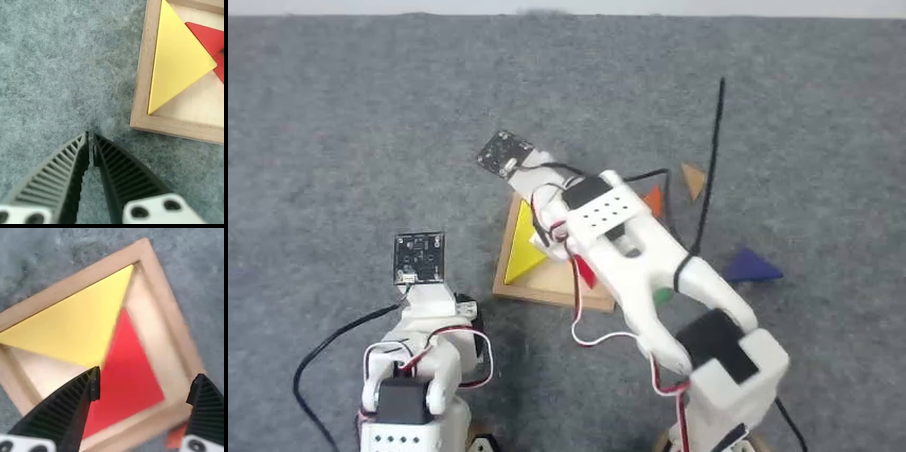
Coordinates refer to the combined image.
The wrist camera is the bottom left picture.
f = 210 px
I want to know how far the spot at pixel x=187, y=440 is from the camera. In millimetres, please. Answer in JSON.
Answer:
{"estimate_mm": 75}
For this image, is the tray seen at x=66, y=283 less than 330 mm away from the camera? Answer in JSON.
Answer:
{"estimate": true}
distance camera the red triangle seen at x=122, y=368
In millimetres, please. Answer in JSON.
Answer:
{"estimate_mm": 152}
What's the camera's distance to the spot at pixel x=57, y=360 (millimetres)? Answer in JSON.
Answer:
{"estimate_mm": 147}
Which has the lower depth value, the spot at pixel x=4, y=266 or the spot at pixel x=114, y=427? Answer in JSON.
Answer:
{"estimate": "spot at pixel x=4, y=266"}
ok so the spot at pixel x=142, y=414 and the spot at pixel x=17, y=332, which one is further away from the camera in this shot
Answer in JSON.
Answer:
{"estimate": "spot at pixel x=142, y=414"}
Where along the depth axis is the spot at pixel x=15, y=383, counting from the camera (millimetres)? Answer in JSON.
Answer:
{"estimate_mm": 141}
